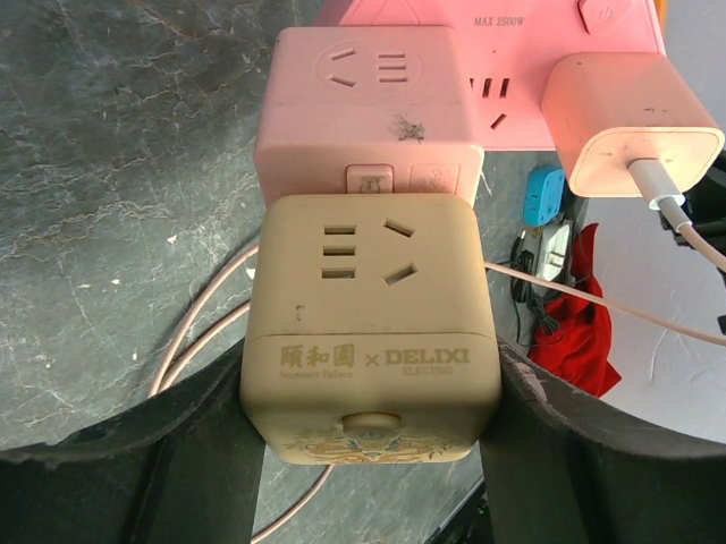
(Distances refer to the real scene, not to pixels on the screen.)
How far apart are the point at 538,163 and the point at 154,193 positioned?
0.40 metres

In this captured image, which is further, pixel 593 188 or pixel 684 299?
pixel 684 299

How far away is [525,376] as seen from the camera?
3.93 inches

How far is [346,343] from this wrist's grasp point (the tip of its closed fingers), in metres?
0.05

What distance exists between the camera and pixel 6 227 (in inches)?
5.91

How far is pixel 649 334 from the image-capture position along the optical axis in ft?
2.32

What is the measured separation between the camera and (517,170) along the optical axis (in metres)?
0.45

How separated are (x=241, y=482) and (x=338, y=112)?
8.8 centimetres

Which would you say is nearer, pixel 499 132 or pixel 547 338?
pixel 499 132

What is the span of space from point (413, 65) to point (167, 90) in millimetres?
95

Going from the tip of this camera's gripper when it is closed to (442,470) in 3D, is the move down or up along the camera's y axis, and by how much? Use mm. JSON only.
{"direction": "down", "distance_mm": 185}

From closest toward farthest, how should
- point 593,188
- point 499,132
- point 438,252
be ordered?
point 438,252, point 593,188, point 499,132

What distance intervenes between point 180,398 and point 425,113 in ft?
0.28

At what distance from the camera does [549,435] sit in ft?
0.25

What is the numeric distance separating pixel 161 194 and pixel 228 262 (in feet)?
0.15

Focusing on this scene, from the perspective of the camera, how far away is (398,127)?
0.396 ft

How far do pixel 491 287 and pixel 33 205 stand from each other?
1.296 feet

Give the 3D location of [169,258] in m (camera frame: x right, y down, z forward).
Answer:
(-0.076, -0.005, 0.196)

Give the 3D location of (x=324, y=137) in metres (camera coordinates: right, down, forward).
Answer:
(-0.009, -0.032, 0.118)

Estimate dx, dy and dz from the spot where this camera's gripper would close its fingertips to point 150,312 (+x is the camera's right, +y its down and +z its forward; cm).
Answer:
(-8.7, -0.3, 4.6)

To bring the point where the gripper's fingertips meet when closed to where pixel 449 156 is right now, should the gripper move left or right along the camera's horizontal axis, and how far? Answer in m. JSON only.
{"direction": "right", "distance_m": 0.019}

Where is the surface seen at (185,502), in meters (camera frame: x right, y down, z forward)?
(-0.026, 0.034, 0.073)

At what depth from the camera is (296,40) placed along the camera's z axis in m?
0.14

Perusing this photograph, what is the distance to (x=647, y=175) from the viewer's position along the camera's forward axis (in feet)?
0.46

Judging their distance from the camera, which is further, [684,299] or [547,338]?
[684,299]

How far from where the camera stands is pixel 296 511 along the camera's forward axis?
30.9cm

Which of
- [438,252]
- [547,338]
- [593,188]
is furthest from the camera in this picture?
[547,338]
